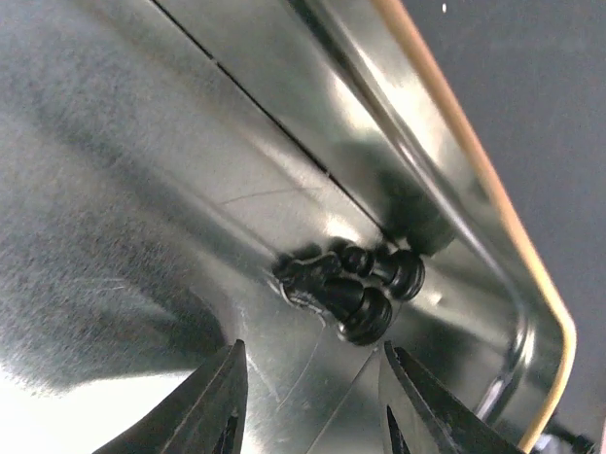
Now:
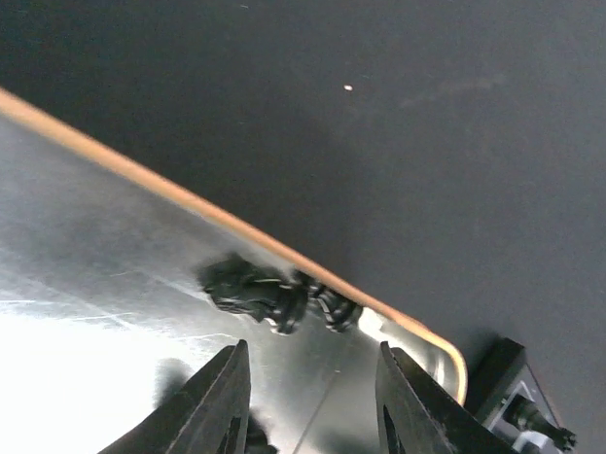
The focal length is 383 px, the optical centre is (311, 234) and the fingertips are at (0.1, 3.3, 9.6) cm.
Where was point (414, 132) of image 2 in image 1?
[495, 84]
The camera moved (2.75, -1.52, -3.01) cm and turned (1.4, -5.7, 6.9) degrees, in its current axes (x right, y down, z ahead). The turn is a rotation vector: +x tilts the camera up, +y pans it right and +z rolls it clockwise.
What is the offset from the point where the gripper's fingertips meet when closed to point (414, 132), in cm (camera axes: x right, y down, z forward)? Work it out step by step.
Same point in image 1: (495, 84)
Lens distortion: small
With the camera's turn undone = (495, 84) rotated by (-1.4, 5.7, -6.9) degrees = (522, 63)
Disparity in x = 522 - 414 = 108 px
Pixels from centre = 522 - 311 = 211 px
Depth = (focal length * move right - pixels from centre * move ahead) / disparity = (383 * 2.75 - 211 * (-3.01)) / 108 = (1053.25 - (-635.11)) / 108 = 1688.36 / 108 = 15.6 cm
Right of the camera = (x - centre x) * depth / focal length = (414 - 311) * 15.6 / 383 = 4.2 cm
Down from the camera = (y - centre y) * depth / focal length = (132 - 234) * 15.6 / 383 = -4.2 cm
From the fingertips = (right, down, depth) - fingertips = (4.2, -4.2, 15.6) - (0.1, 3.3, 9.6) = (4.1, -7.5, 6.0) cm
Between the fingers? no
